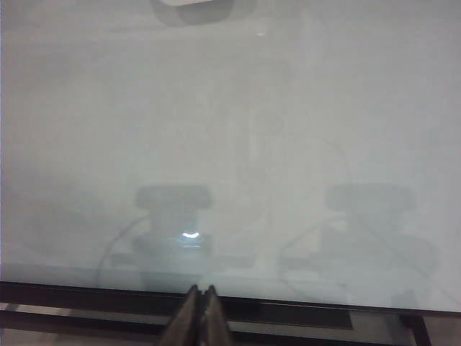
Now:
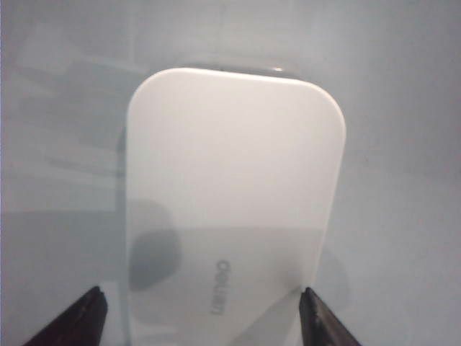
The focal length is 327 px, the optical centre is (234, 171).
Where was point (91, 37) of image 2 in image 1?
out of view
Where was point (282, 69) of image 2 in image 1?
out of view
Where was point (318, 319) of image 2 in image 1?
on the gripper
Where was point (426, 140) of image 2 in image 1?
out of view
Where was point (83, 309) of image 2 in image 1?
on the gripper
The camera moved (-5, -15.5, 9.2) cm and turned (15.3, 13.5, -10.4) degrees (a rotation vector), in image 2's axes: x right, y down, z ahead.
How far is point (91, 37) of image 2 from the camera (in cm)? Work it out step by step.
Match in image 1: out of view, so can't triangulate
Depth ≈ 9.4 cm
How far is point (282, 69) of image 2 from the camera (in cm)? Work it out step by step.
Match in image 1: out of view, so can't triangulate
Depth ≈ 9.9 cm
